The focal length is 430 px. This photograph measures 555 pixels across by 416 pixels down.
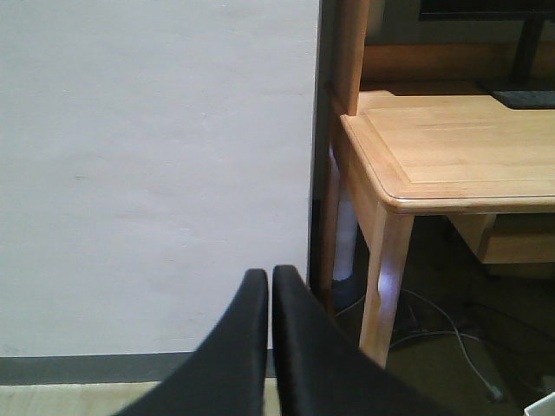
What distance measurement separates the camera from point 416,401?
6.1 centimetres

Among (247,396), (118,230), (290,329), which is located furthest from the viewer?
(118,230)

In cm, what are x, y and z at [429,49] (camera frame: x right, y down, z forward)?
(35.9, -31.3, 96.3)

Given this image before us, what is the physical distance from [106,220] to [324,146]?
53.2 cm

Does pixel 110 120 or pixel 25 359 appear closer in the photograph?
pixel 110 120

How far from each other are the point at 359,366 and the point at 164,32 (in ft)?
2.396

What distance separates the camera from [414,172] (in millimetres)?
602

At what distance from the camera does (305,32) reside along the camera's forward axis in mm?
722

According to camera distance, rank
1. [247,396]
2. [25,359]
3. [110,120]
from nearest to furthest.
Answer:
[247,396]
[110,120]
[25,359]

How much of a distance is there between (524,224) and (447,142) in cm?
17.0

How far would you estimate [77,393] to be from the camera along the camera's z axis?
3.521 ft

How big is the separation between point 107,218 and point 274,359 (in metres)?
0.845

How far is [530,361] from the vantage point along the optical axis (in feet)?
3.968

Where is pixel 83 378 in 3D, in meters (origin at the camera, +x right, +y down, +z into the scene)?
(-0.468, 0.478, 1.098)

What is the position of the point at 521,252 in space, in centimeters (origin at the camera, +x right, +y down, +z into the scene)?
(34.9, 8.6, 59.8)

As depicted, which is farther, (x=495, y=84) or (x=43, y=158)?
(x=495, y=84)

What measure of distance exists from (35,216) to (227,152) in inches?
16.51

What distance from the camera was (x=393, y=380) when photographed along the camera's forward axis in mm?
68

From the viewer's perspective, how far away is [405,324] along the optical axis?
1325mm

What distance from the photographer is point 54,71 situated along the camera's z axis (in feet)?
2.427

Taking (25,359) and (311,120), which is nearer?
(311,120)

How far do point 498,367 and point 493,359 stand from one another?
2.5 centimetres

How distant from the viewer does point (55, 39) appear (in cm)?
71.3
